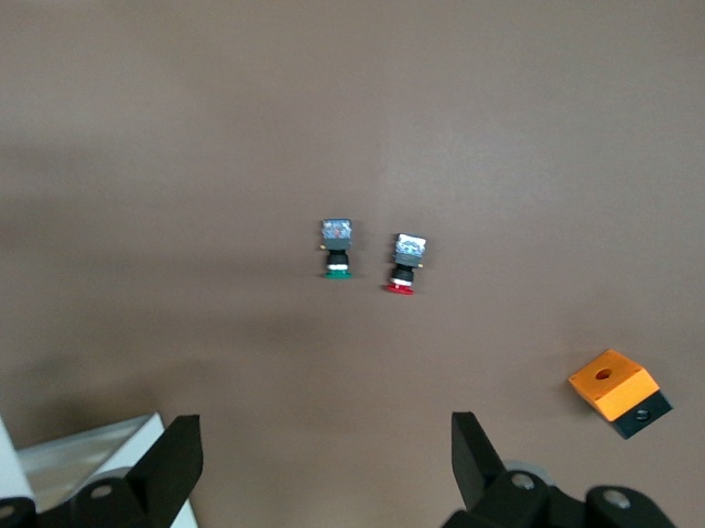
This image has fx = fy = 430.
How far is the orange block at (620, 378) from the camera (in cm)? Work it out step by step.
Actual size ≈ 7.6 cm
Edge pixels: (588, 402), (639, 365)
Size in pixels = sqrt((639 - 588)^2 + (402 - 365)^2) = 63 px
Depth = focal length * actual size / size in pixels = 430 * 7.6 / 63 = 51.9 cm
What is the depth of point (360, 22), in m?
0.54
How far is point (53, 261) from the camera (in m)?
0.60
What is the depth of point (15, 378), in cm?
62.1
